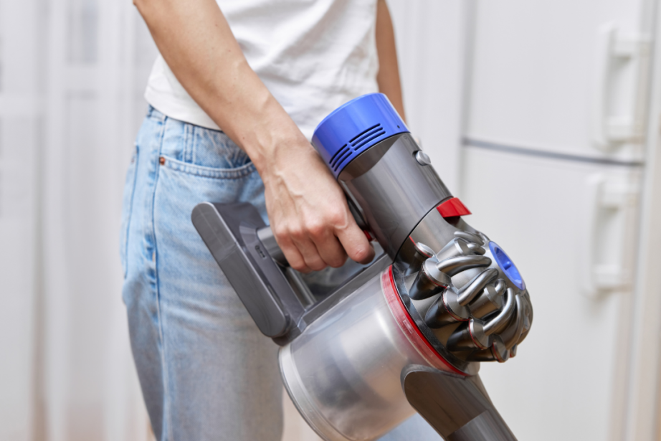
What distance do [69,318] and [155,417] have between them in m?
0.84

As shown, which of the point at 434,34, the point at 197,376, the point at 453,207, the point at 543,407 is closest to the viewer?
the point at 453,207

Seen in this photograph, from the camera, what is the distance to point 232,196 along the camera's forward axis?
0.63 meters

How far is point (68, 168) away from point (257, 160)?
1024 mm

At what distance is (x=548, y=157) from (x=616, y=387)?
48cm

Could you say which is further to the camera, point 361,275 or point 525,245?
point 525,245

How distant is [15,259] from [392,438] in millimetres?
1089

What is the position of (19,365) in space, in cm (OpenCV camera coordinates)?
(-74, 34, 145)

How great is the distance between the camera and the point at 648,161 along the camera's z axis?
3.76 ft

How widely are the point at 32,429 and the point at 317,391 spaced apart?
123 centimetres

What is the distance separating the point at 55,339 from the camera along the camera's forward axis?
1468 millimetres

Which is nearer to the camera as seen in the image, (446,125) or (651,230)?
(651,230)

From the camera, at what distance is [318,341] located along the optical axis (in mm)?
542

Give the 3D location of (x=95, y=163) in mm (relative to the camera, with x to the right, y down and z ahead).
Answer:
(-558, -135, 1454)

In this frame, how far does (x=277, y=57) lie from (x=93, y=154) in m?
0.97

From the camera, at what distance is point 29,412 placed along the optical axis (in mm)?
1456

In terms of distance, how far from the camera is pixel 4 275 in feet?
4.62

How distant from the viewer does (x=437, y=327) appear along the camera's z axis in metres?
0.50

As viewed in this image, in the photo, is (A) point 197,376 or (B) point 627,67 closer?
(A) point 197,376

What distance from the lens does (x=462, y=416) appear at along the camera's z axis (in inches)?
20.3

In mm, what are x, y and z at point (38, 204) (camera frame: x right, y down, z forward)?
(-685, -39, 1433)

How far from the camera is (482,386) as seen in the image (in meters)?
0.55

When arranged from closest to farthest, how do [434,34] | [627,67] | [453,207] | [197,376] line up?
[453,207] → [197,376] → [627,67] → [434,34]
